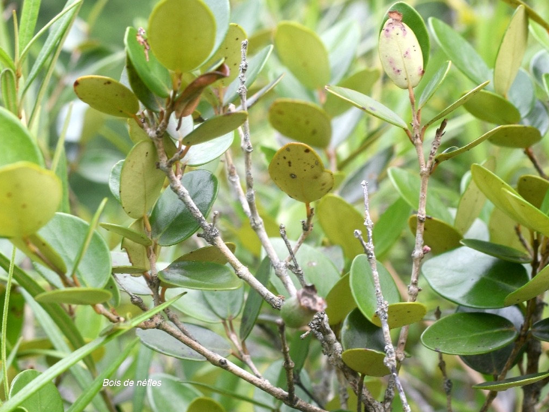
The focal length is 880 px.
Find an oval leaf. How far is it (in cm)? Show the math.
Pixel: (468, 333)
Opposite edges: (420, 337), (516, 331)
Span in the image = √((516 − 420)² + (337 − 331)²) = 96 px
Real span ≈ 3.1 cm
Depth = focal length × real span / span in the image = 880 × 3.1 / 96 = 28.4 cm
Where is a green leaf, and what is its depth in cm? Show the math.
Pixel: (473, 278)
Opposite edges: (422, 271), (522, 284)
Span in the image = √((522 − 422)² + (284 − 271)²) = 101 px
Real span ≈ 3.4 cm
Depth = focal length × real span / span in the image = 880 × 3.4 / 101 = 29.6 cm
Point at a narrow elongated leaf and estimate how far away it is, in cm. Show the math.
Pixel: (511, 51)
Opposite edges: (500, 94), (523, 6)
Span in the image = √((523 − 500)² + (94 − 6)²) = 91 px
Real span ≈ 3.2 cm
Depth = focal length × real span / span in the image = 880 × 3.2 / 91 = 30.9 cm
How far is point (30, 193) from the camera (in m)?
0.215
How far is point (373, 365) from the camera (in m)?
0.267
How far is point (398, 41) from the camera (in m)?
0.269
